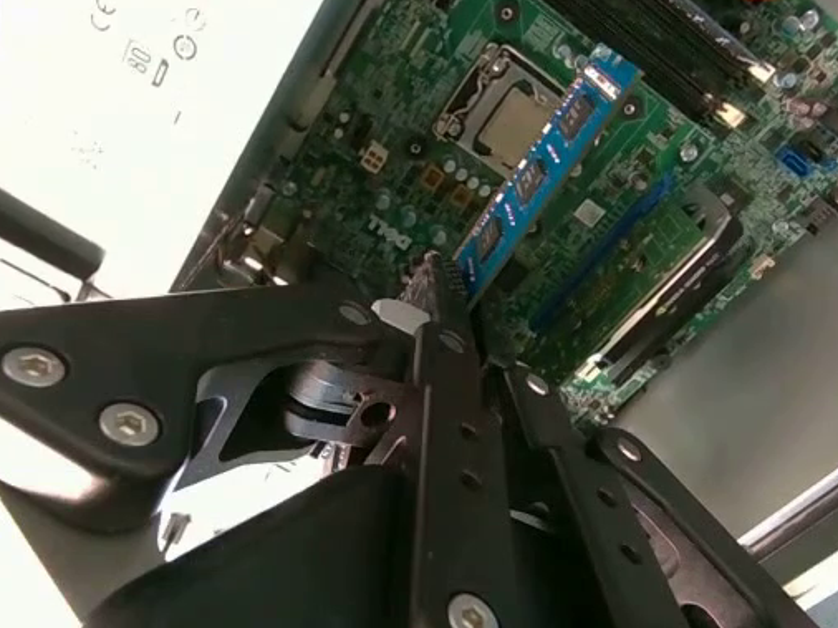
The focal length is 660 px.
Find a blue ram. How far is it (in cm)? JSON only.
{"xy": [552, 161], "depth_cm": 14.8}
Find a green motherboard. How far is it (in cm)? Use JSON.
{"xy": [378, 138], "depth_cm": 33.3}
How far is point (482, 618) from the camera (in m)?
0.067
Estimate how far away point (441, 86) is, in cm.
31.8
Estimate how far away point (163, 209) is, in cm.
20.8
